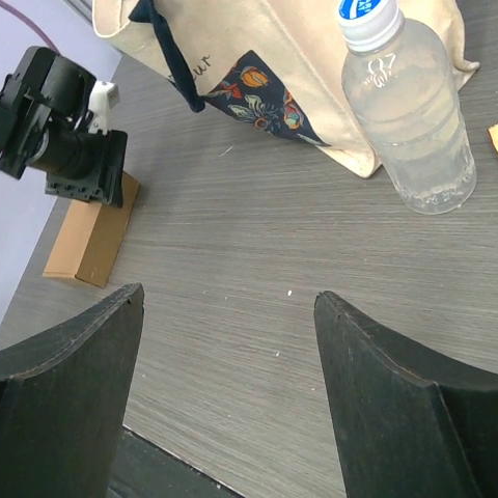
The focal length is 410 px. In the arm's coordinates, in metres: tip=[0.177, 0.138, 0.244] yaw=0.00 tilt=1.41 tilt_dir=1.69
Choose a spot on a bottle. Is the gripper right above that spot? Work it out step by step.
Bottle: at (397, 78)
Going straight down, the gripper lands at: (407, 389)
Offset right in the image ≈ 0.068 m, after correcting for the viewing angle (in raw pixels, the point is left of the landing spot)
Offset up in the image ≈ 0.139 m
Image right, in the arm's axes = (cos(yaw), sin(yaw)) = (cos(0.00), sin(0.00)) = (1.000, 0.000)
Image up, in the arm's axes = (-sin(yaw), cos(yaw)) = (0.000, 1.000)
Move = offset right · image right + offset up · image up = 0.068 · (1.000, 0.000) + 0.139 · (0.000, 1.000) = (0.068, 0.139) m
New position = tip + move = (0.177, 0.138) + (0.068, 0.139) = (0.245, 0.277) m
Length of the move = √(0.068² + 0.139²) = 0.155 m
Lined up (within 0.02 m)? 0.155 ≥ 0.02, so no
